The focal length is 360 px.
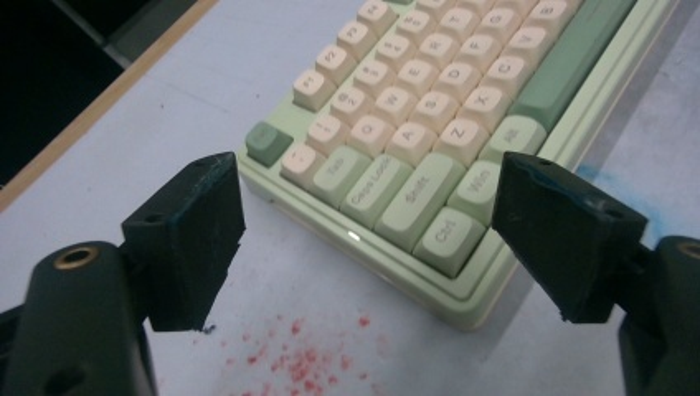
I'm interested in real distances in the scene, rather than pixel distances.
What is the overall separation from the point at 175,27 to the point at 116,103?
0.132 meters

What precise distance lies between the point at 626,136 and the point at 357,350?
0.144m

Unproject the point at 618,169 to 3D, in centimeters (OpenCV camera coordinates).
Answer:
(10.8, -1.2, 14.4)

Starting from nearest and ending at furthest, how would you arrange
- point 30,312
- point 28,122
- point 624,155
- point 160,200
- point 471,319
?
point 30,312 → point 160,200 → point 471,319 → point 624,155 → point 28,122

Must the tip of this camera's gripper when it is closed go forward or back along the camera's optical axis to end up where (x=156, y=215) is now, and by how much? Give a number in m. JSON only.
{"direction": "back", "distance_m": 0.035}

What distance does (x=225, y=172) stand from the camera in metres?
0.094

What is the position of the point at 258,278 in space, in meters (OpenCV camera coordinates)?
(-0.047, 0.040, 0.182)

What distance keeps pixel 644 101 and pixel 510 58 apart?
2.39 inches

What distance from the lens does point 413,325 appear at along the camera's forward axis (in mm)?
143

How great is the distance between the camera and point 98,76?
137.3cm

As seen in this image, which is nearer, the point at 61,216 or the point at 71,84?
the point at 61,216

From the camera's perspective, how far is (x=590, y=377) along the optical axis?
0.115m

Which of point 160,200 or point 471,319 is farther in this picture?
point 471,319

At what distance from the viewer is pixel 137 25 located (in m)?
1.407

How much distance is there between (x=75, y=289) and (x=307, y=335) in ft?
0.358

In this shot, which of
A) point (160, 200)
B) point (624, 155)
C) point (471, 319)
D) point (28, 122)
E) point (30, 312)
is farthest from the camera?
point (28, 122)

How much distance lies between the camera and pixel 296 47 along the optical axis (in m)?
0.278

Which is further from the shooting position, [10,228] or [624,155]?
[10,228]

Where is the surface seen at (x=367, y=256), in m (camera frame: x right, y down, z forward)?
(0.007, 0.023, 0.142)

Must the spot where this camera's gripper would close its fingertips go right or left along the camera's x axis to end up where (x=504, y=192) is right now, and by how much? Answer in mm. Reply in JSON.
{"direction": "right", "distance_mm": 37}

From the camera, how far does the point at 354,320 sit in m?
0.153

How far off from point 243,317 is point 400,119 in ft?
0.393

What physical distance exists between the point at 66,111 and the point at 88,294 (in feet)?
5.547

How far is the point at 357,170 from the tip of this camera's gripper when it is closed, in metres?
0.049

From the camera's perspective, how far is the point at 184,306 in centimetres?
7.5

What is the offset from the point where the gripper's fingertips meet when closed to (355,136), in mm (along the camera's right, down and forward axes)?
(-2, -24, 54)

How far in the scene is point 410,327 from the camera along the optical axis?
0.470 ft
